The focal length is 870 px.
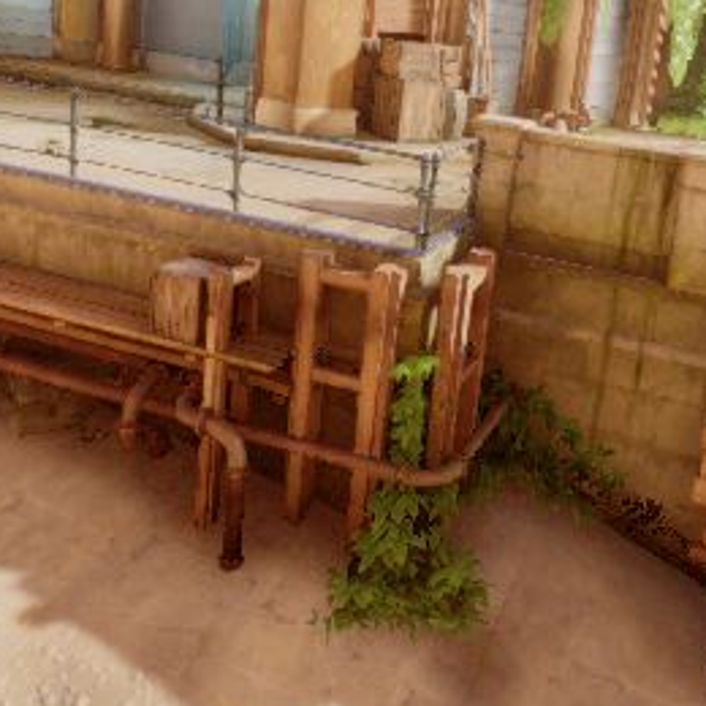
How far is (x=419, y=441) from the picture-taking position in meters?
8.65

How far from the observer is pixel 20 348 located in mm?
10801

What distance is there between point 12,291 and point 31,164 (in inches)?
68.1

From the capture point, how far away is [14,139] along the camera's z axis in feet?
38.9

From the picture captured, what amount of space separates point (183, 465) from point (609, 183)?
211 inches

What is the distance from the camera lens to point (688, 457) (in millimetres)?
9633

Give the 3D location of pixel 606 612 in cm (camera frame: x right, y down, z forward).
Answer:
(263, 258, 919)

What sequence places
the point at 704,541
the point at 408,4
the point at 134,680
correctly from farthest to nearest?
the point at 408,4 > the point at 704,541 > the point at 134,680

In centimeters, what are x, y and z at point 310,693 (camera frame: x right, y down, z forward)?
(-23, 272, 824)

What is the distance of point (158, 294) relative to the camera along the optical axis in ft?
29.2

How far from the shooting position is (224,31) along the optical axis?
54.9ft

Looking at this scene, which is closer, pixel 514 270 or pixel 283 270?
pixel 283 270

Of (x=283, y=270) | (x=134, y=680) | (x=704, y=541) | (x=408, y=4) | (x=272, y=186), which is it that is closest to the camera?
(x=134, y=680)

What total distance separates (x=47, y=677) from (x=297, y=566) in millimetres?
2122

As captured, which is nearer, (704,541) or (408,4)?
(704,541)

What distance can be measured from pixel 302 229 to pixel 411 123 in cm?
500

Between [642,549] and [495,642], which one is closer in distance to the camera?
[495,642]

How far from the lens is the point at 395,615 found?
881cm

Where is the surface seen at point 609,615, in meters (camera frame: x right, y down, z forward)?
(2.65, 2.60, 9.17)

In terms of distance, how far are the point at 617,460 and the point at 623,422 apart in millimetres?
473

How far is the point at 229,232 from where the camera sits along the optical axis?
364 inches

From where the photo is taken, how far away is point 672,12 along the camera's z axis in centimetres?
1653

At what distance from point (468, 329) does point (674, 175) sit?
276 centimetres
